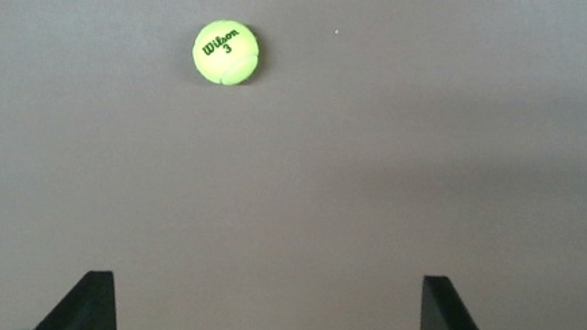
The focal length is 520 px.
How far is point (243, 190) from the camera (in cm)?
60.6
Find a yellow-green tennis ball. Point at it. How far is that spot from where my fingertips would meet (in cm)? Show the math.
Where the fingertips would meet: pixel (269, 305), depth ≈ 16.4 cm
Yellow-green tennis ball: pixel (226, 47), depth ≈ 52.9 cm
Ahead = object depth - fingertip depth = 52.9 - 16.4 = 36.5 cm
Right of the fingertips ≈ -6.5 cm
Down from the fingertips ≈ -12.3 cm
Distance = sqrt(ahead^2 + right^2 + down^2) = sqrt(36.5^2 + (-6.5)^2 + (-12.3)^2) = 39.1 cm
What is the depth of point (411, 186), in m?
0.603
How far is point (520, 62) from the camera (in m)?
0.587
